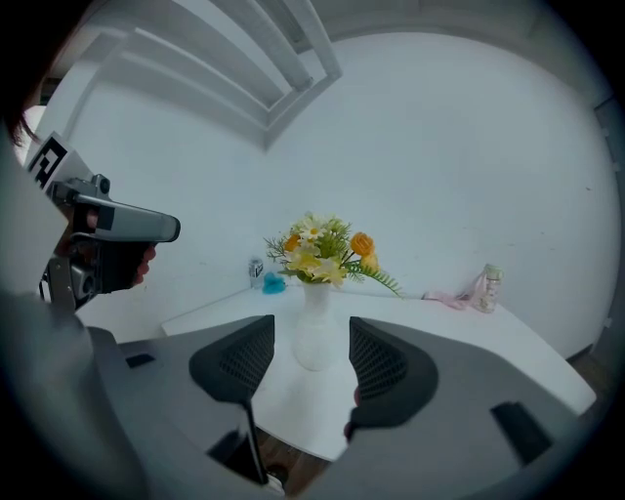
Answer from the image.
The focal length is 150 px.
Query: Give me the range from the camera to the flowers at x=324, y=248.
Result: Maybe 20.5 centimetres.
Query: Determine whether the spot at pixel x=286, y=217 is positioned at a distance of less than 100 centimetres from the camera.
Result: yes
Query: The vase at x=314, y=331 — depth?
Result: Roughly 25.5 centimetres.
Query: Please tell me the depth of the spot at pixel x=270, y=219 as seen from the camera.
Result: Somewhere near 81.2 centimetres.
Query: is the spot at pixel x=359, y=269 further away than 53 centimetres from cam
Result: no
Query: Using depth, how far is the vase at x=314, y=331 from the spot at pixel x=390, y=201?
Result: Approximately 56.0 centimetres.
